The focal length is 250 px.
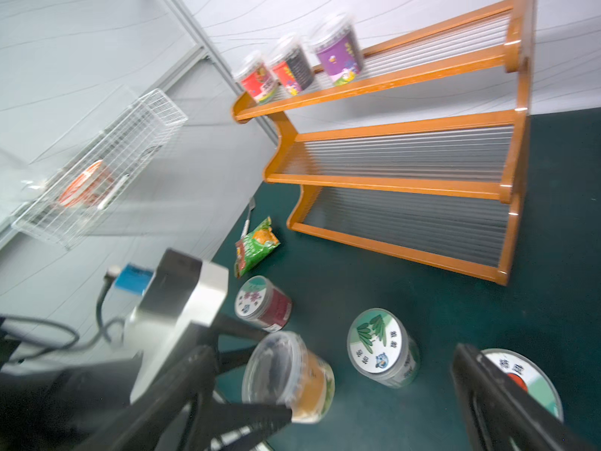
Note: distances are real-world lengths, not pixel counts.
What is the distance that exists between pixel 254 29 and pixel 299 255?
1.960ft

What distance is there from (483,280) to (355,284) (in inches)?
8.79

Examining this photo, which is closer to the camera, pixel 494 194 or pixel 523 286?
pixel 494 194

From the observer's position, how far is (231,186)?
93.0cm

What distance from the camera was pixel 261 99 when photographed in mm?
487

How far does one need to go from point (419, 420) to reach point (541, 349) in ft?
0.600

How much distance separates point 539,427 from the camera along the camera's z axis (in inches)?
2.16

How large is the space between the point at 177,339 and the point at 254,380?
8.8cm

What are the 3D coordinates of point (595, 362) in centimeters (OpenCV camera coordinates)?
(34.7, 15.2, 26.1)

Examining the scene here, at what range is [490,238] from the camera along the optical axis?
0.397 meters

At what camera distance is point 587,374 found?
10.26 inches

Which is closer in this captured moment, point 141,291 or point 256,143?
point 141,291

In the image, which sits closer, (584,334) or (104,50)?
(584,334)

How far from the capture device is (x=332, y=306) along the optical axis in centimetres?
50.8

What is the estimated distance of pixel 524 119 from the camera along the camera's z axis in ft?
0.897

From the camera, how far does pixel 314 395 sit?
0.232 m

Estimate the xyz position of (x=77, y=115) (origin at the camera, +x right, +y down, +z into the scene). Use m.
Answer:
(-0.524, -0.246, 0.664)

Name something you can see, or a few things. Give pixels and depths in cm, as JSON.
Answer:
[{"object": "orange label", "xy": [311, 385], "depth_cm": 22.9}, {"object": "orange-brown shelf", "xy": [389, 183], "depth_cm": 38.4}]
